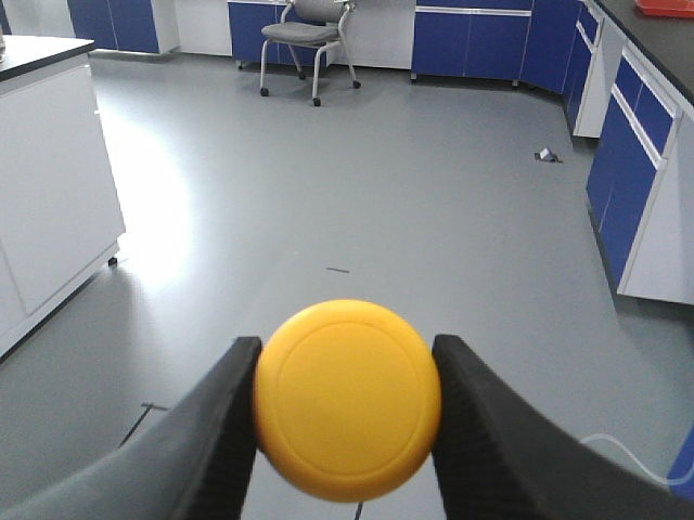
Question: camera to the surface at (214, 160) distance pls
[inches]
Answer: about 111.7 in

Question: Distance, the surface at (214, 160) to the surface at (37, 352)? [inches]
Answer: about 57.5 in

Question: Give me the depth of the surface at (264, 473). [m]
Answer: about 1.241 m

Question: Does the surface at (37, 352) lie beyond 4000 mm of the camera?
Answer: no

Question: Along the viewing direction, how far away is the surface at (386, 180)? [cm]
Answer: about 262.5 cm

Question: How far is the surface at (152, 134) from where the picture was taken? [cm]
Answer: about 317.0 cm

